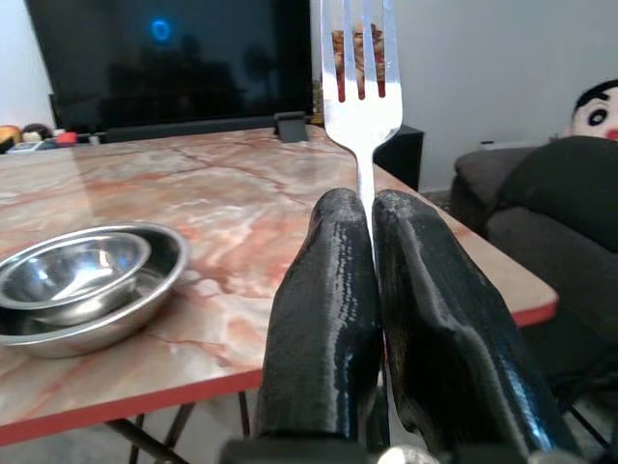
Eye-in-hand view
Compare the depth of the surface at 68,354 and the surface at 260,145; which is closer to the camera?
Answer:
the surface at 68,354
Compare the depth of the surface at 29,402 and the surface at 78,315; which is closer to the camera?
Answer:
the surface at 29,402
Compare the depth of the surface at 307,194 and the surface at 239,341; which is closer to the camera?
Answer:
the surface at 239,341
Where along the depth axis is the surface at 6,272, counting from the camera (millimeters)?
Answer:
around 333 millimeters
